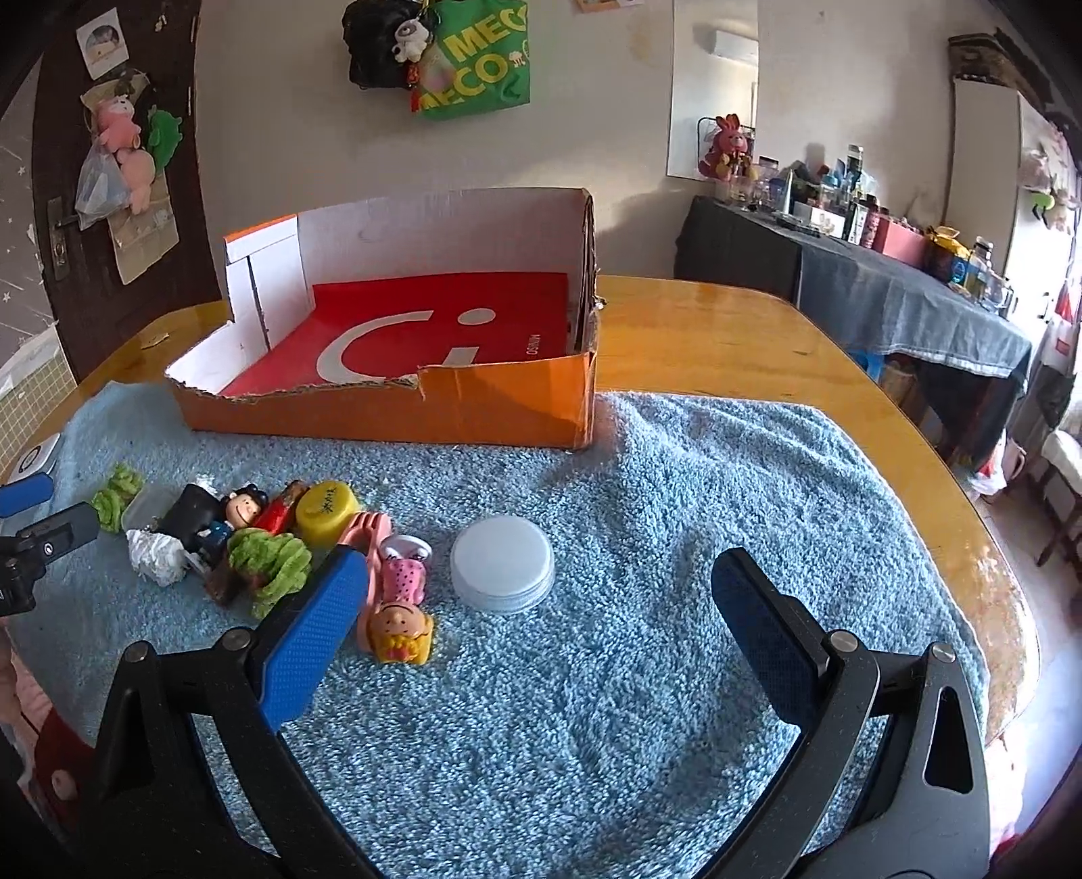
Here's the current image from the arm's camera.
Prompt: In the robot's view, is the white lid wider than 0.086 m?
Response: No.

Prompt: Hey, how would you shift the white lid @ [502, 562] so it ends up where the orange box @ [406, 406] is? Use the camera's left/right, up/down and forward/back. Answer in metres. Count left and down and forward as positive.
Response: 0.048, -0.059, 0.041

